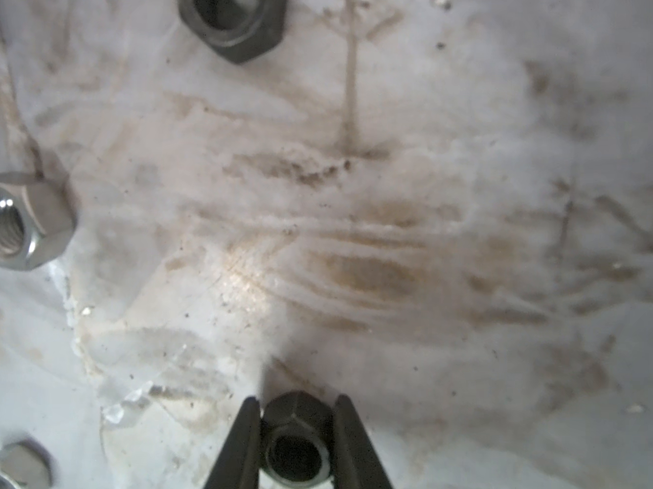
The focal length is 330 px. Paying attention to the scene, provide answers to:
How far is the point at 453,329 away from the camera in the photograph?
0.298ft

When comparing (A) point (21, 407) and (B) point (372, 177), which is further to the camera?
(A) point (21, 407)

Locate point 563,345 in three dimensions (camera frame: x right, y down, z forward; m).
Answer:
(0.058, 0.023, 0.089)

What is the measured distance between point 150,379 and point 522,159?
121 mm

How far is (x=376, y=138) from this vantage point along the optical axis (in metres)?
0.079

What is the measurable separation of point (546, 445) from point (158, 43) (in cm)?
14.2

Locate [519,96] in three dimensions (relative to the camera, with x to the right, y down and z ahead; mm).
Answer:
(42, -30, 75)

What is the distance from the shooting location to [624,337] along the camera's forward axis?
0.087m

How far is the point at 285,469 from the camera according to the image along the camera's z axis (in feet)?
0.313

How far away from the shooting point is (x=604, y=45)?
7.1cm

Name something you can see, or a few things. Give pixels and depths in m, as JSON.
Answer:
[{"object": "black hex nut", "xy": [295, 447], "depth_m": 0.095}, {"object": "silver nut", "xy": [18, 220], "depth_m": 0.085}]

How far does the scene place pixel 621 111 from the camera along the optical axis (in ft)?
0.243

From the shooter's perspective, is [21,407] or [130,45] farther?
[21,407]

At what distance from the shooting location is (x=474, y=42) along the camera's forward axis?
72mm

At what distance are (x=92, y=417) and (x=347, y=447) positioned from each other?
95mm

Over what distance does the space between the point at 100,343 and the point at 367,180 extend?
0.321 feet

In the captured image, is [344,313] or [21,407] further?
[21,407]

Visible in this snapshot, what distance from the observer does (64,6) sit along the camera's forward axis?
0.077m
